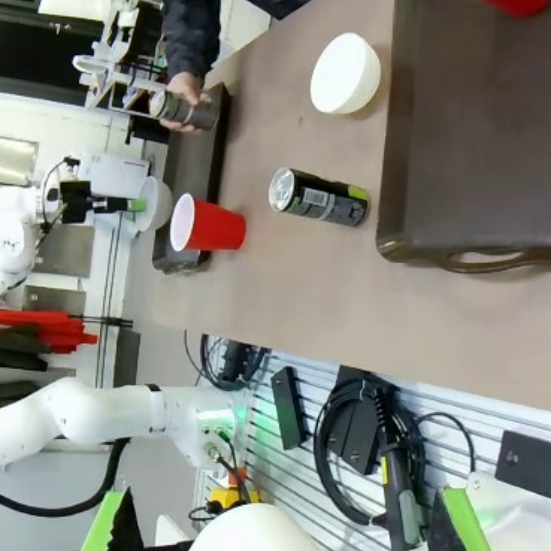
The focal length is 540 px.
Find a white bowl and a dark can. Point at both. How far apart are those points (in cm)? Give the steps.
White bowl: pixel (345, 81), depth ≈ 61.5 cm
Dark can: pixel (297, 193), depth ≈ 58.7 cm
Offset in the image plane ≈ 17.1 cm
Depth offset = 61.5 - 58.7 = 2.8 cm
Straight-line distance = √(offset in the image plane² + depth offset²) = √(17.1² + 2.8²) = 17.3 cm
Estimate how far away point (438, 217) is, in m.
0.543
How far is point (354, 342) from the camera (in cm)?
65.8
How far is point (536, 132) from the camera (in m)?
0.436
